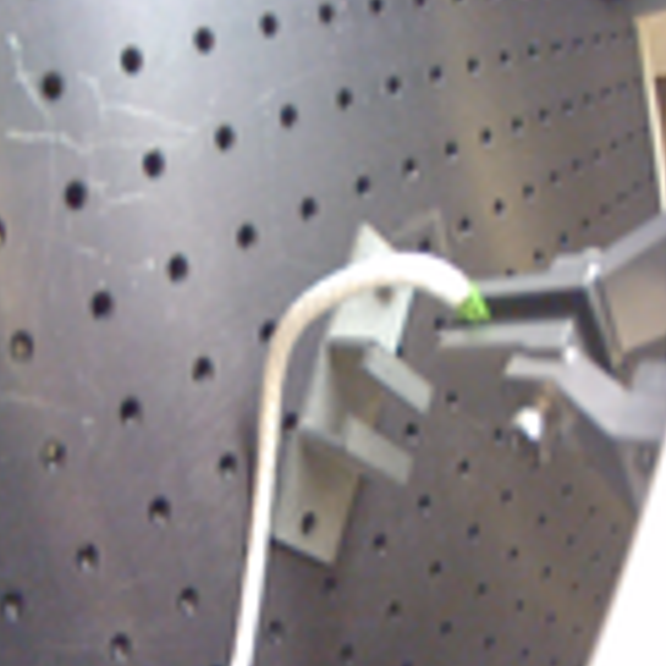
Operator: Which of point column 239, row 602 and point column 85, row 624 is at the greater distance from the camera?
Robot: Point column 239, row 602.
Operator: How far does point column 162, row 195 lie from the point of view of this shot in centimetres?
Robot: 16.9 centimetres.
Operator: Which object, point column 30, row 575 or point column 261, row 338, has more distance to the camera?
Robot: Point column 261, row 338.
